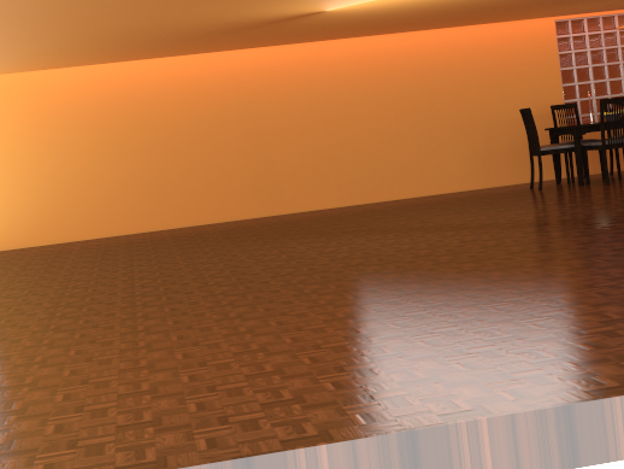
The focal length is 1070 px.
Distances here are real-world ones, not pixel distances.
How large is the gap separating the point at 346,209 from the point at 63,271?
148 inches

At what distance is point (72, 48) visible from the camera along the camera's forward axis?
341 inches

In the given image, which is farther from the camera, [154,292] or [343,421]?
[154,292]

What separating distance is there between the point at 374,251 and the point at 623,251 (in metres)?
1.77

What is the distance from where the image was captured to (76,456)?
2861 millimetres

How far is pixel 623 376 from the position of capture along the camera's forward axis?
3021mm

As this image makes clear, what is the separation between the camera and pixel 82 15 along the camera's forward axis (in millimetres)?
6748

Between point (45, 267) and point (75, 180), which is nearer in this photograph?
point (45, 267)

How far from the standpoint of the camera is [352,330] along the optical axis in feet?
13.7

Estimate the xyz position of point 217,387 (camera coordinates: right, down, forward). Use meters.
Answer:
(-0.31, 0.49, 3.48)

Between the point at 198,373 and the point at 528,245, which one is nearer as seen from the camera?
the point at 198,373

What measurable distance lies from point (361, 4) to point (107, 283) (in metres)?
2.90

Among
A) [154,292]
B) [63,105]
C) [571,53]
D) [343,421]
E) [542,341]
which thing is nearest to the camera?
[343,421]

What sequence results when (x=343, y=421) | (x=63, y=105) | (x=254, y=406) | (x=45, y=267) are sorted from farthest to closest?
(x=63, y=105), (x=45, y=267), (x=254, y=406), (x=343, y=421)

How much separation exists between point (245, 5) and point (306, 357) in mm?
4000

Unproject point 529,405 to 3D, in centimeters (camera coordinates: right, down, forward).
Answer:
(57, 45, 284)

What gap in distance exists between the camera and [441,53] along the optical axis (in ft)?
37.1

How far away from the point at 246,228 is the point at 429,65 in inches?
115

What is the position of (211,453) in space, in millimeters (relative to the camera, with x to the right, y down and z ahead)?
(-255, 553, 2738)

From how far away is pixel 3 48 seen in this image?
26.5 feet

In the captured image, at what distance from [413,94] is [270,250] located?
421cm

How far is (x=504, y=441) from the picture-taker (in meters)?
2.78

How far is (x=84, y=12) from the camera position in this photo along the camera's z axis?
6654 millimetres
